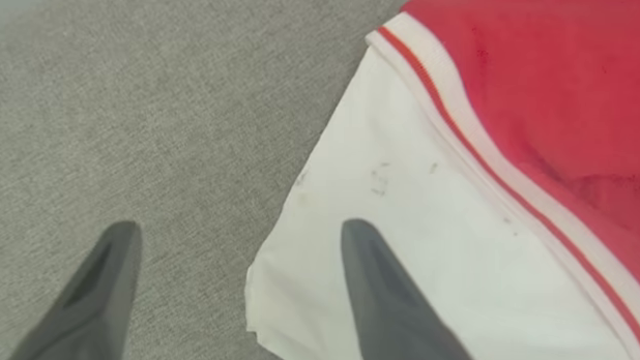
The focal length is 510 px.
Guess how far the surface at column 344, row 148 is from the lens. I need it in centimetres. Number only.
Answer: 21.6
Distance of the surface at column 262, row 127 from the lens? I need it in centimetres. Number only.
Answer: 22.0
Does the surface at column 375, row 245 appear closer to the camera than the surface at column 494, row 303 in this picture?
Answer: yes
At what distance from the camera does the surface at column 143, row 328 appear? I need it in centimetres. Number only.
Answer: 19.4
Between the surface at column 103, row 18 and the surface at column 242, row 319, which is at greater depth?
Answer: surface at column 103, row 18
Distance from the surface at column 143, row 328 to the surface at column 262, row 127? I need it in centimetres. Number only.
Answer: 9.7
